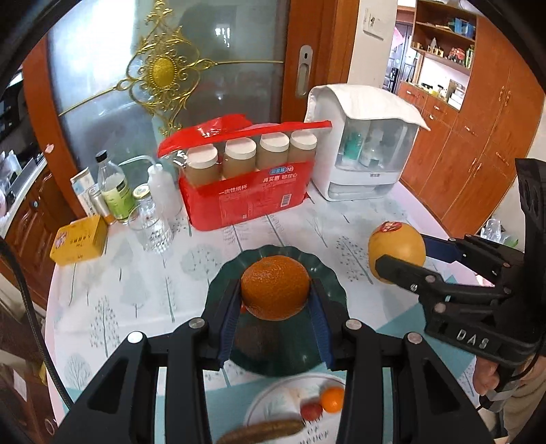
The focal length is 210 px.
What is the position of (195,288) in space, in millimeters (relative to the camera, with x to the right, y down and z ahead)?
(-143, 106, 368)

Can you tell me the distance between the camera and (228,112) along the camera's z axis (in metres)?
0.477

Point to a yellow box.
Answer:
(80, 241)

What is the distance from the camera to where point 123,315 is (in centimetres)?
30.8

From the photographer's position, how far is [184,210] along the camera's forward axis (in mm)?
496

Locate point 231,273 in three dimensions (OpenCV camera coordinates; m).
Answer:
(-0.073, 0.077, 0.373)

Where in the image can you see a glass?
[152, 229]

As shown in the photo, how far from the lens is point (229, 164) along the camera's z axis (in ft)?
1.139

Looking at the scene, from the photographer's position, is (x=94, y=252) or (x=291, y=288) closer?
(x=291, y=288)

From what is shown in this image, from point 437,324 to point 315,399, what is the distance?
10.94 inches

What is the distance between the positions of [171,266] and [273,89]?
1.635ft

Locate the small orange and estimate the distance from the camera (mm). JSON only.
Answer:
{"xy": [275, 288], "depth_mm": 104}

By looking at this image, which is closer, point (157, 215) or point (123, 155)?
point (157, 215)

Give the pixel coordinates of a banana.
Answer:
[263,429]

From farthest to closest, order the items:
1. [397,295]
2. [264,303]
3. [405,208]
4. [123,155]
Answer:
[405,208], [123,155], [397,295], [264,303]

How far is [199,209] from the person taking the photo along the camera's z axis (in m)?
0.388

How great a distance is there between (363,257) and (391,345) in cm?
40.0

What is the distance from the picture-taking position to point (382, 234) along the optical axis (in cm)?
15.1

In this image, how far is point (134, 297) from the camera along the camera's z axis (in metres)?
0.336

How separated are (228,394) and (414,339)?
30.9cm

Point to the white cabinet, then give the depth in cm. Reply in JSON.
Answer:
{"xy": [362, 154], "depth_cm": 46.2}

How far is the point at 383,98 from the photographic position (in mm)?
356

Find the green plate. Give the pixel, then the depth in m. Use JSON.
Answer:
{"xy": [218, 283], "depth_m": 0.354}
